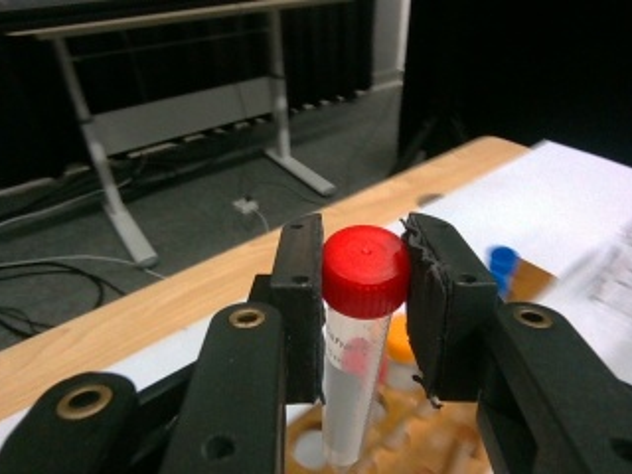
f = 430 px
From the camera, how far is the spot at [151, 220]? 63.6 inches
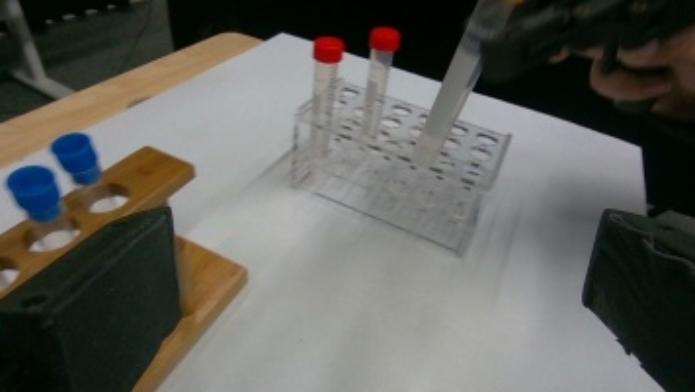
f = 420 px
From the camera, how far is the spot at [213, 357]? 9.4 inches
